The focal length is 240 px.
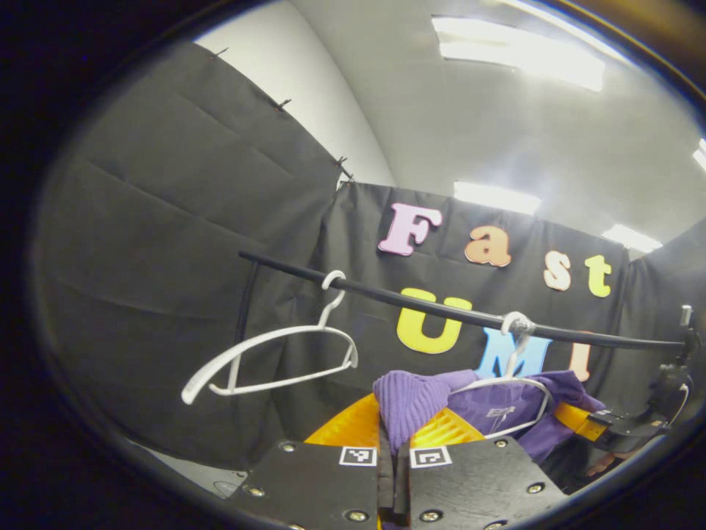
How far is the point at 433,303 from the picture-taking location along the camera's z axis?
311mm

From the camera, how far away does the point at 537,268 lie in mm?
947

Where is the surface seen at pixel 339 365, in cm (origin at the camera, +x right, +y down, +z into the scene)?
(-7.6, 52.1, 99.2)

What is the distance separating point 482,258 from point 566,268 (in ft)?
1.740

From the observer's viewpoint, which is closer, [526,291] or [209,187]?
[209,187]

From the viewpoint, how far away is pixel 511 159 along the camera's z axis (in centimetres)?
211.1

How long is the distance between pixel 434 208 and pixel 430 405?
1309 mm

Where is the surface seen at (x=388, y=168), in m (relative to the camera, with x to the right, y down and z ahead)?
(0.463, -1.537, 3.028)

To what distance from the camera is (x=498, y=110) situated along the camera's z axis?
4.929ft

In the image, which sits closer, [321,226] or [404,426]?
[404,426]

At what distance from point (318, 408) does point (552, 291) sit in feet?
4.461

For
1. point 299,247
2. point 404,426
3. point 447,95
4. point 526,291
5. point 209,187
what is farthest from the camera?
point 447,95

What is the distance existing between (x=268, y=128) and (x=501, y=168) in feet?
9.234

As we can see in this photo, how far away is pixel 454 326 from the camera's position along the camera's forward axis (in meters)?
0.967

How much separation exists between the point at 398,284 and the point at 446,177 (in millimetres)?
2763

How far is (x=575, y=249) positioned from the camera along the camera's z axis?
0.896 metres

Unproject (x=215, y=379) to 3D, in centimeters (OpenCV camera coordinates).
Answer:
(-62.2, 54.9, 78.1)

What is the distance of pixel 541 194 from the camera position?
2405 mm

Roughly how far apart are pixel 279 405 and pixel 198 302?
72.8 cm

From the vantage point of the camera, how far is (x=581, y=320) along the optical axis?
73.3 cm

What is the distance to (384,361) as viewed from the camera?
0.974 m

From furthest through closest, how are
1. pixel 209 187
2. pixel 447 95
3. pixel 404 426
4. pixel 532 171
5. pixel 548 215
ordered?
pixel 548 215 > pixel 532 171 > pixel 447 95 > pixel 209 187 > pixel 404 426

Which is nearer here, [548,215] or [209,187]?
[209,187]
